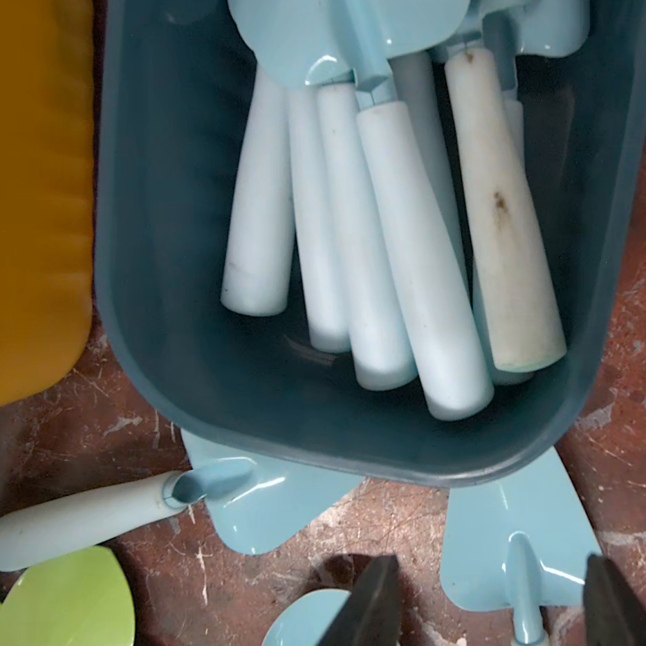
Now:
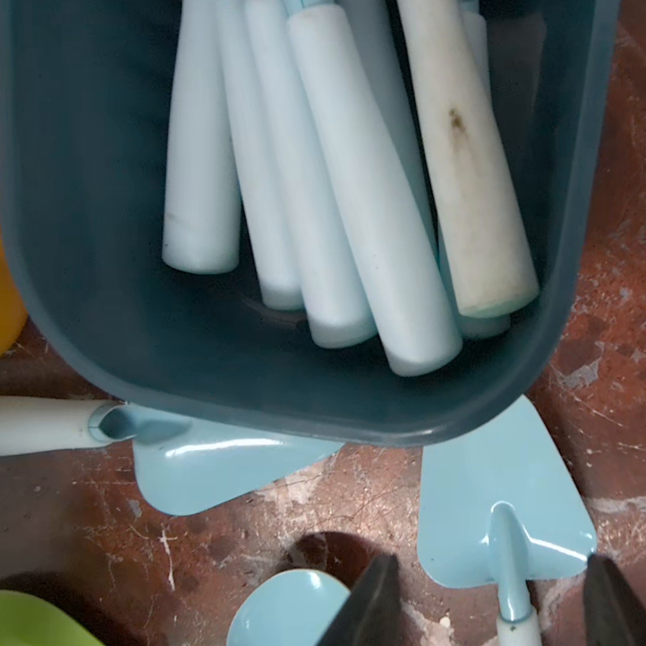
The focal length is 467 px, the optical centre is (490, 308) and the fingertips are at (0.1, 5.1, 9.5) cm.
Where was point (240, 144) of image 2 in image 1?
[302, 208]
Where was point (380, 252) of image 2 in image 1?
[427, 313]
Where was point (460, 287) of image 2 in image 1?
[498, 345]
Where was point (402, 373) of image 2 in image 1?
[440, 417]
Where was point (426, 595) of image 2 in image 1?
[445, 617]
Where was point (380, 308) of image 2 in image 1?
[424, 361]
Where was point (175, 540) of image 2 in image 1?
[211, 556]
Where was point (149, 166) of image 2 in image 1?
[213, 218]
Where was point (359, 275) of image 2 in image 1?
[406, 330]
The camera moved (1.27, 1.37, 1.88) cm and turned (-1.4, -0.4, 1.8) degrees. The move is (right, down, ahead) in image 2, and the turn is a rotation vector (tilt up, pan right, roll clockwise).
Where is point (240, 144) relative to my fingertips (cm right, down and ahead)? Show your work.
Match in image 1: (302, 208)
Lens distortion: small
Corrected for the turn = (302, 208) rotated by (1.4, 0.4, -1.8) degrees = (302, 202)
Parallax in x = 302 − 240 = 62 px
Pixels from centre = 302 − 490 = -188 px
Depth = (focal length × move right − pixels from centre × move ahead) ÷ parallax = (467 × 1.27 − (-188) × 1.88) ÷ 62 = (593.09 − (-353.44)) ÷ 62 = 946.53 ÷ 62 = 15.3 cm
Right of the camera ≈ -8.2 cm
Down from the camera ≈ -5.0 cm
Offset = (right, down, depth) − fingertips = (-8.2, -5.0, 15.3) − (0.1, 5.1, 9.5) = (-8.3, -10.1, 5.8) cm
Between the fingers? no
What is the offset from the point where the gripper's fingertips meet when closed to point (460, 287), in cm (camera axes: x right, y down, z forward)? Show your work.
Match in image 1: (498, 345)
Lens distortion: small
Corrected for the turn = (498, 345) rotated by (1.4, 0.4, -1.8) degrees = (502, 333)
Parallax in y = 333 − 287 = 46 px
Pixels from centre = 333 − 308 = 25 px
Depth = (focal length × move down − pixels from centre × move ahead) ÷ parallax = (467 × 1.37 − 25 × 1.88) ÷ 46 = (639.79 − 47) ÷ 46 = 592.79 ÷ 46 = 12.9 cm
Right of the camera = (x − centre x) × depth ÷ focal length = (460 − 490) × 12.9 ÷ 467 = -0.8 cm
Down from the camera = (y − centre y) × depth ÷ focal length = (287 − 308) × 12.9 ÷ 467 = -0.6 cm
Offset = (right, down, depth) − fingertips = (-0.8, -0.6, 12.9) − (0.1, 5.1, 9.5) = (-0.9, -5.7, 3.4) cm
Between the fingers? no
